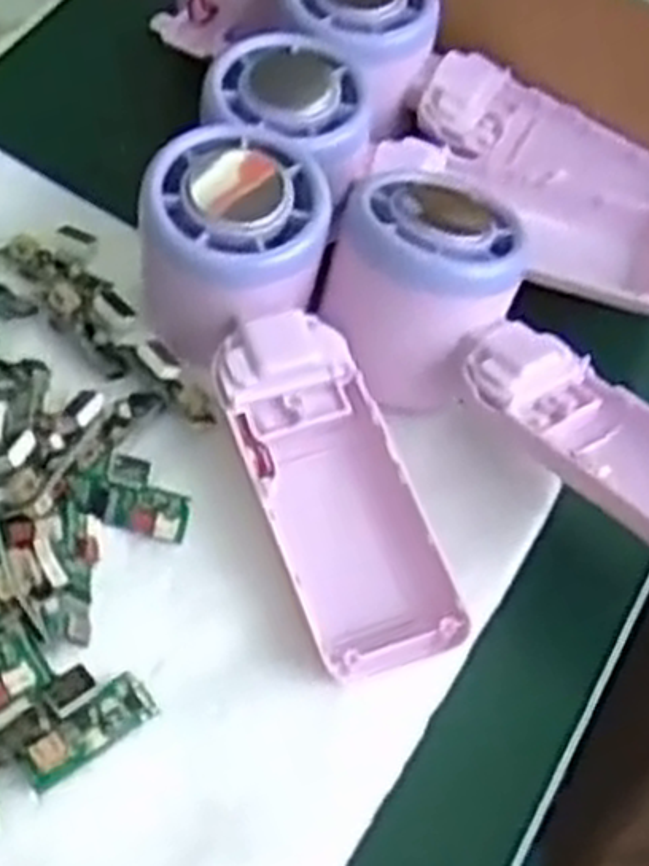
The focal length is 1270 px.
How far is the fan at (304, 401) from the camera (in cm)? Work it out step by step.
Edge pixels: (197, 127), (376, 674)
Real size ≈ 17.0 cm
Size in the image = sqrt((376 - 197)^2 + (674 - 127)^2) = 576 px
Depth = focal length * real size / size in the image = 1270 * 17.0 / 576 = 37.5 cm
